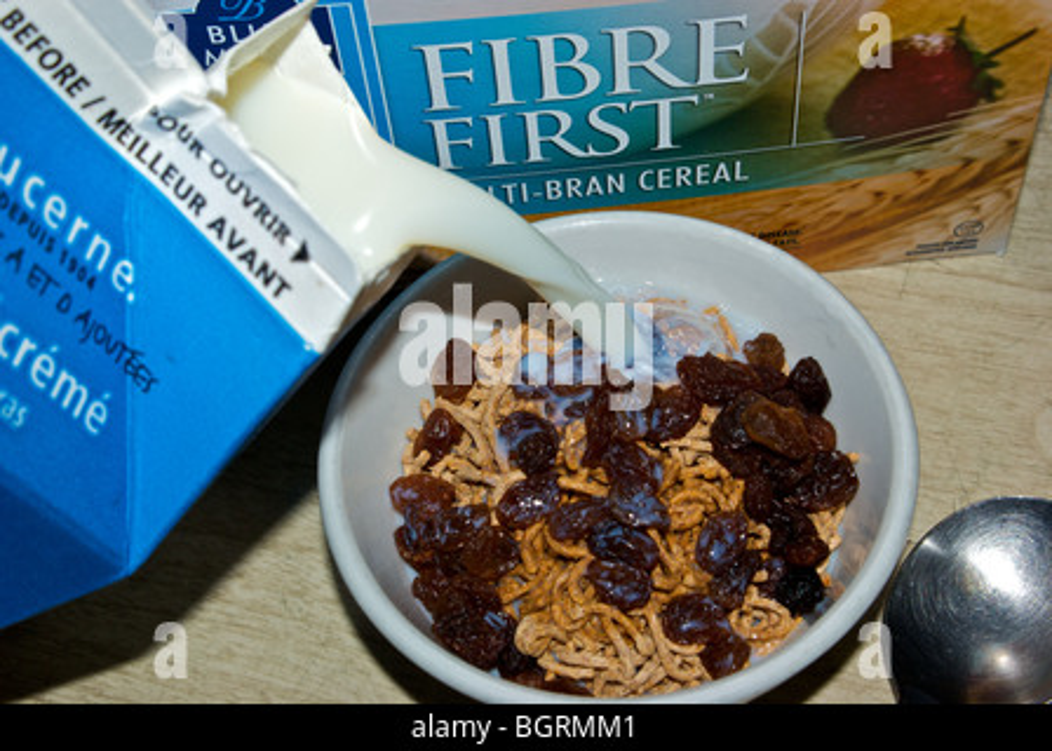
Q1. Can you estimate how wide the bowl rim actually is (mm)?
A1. ~135 mm.

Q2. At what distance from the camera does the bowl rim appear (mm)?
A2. ~420 mm.

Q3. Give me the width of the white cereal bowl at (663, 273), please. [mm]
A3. ~147 mm.

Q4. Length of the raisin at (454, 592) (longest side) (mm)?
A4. ~21 mm.

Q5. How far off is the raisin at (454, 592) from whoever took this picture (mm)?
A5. ~464 mm.

